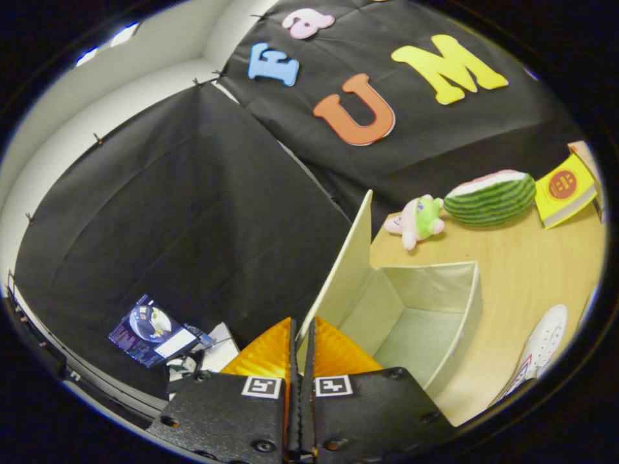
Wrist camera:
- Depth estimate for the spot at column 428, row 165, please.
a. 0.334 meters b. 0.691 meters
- b. 0.691 meters
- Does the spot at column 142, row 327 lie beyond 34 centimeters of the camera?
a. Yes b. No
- a. Yes
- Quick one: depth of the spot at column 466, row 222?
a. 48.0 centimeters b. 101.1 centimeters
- a. 48.0 centimeters
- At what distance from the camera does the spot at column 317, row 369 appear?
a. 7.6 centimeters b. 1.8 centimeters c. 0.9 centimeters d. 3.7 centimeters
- a. 7.6 centimeters
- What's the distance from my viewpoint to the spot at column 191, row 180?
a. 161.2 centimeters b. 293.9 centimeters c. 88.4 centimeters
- c. 88.4 centimeters
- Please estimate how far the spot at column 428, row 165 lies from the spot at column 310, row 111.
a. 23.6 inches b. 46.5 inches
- a. 23.6 inches
